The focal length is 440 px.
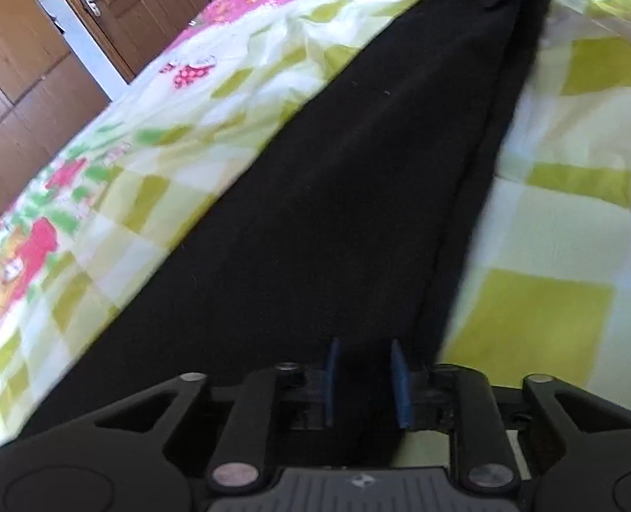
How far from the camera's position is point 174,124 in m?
0.51

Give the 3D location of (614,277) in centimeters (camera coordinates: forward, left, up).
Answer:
(13.8, -11.4, -0.9)

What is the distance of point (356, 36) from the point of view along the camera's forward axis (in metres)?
0.39

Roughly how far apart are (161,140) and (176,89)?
0.20 metres

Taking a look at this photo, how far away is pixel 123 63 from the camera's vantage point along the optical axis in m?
2.49

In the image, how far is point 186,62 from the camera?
2.318 ft

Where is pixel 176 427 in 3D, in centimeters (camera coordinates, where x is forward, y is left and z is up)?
(7.4, 2.7, -3.2)

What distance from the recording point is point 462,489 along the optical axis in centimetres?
5.6

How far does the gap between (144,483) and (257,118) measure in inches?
13.50

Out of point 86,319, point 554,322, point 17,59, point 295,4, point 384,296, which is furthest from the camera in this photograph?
point 17,59

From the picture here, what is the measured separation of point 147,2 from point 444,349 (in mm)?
3138

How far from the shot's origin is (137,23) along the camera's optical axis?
2460 mm

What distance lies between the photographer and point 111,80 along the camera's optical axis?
2.29 m

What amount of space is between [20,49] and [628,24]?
2.38m

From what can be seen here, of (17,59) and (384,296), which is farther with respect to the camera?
(17,59)

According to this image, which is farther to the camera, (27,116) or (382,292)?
(27,116)

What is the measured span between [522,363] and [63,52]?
2422 mm

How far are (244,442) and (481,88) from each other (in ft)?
0.78

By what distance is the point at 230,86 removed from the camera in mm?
512

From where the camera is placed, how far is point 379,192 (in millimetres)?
208

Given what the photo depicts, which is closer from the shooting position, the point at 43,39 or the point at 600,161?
the point at 600,161

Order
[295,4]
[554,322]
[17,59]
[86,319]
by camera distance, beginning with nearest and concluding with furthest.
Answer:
[554,322], [86,319], [295,4], [17,59]

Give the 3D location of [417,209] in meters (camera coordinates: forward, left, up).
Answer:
(0.195, -0.047, 0.021)
